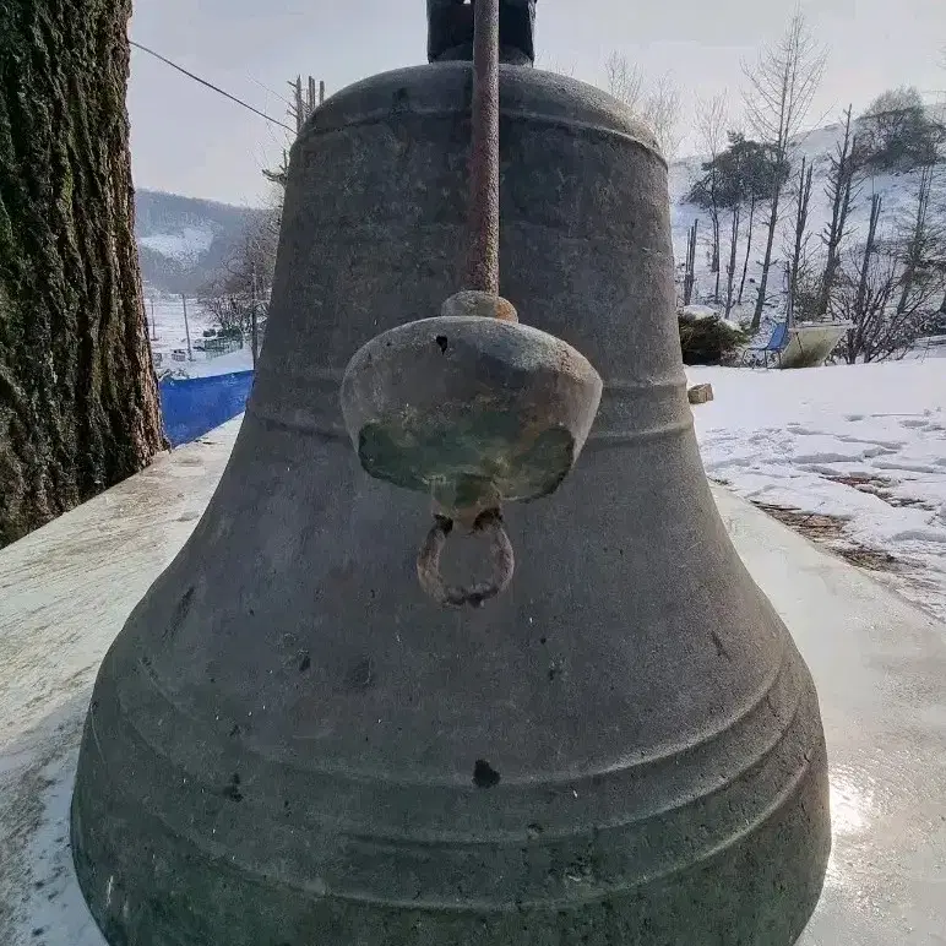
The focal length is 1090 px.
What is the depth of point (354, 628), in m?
0.990
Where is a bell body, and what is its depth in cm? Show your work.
Location: (416, 700)
Endpoints: (428, 945), (507, 69)
Size in pixels = √((507 - 428)² + (945 - 69)²) = 880 px
Actual size ≈ 80.0 cm
Distance = focal length · actual size / size in pixels = 1090 · 80.0 / 880 = 99.1 cm
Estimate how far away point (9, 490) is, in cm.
119.7
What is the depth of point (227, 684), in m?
0.993
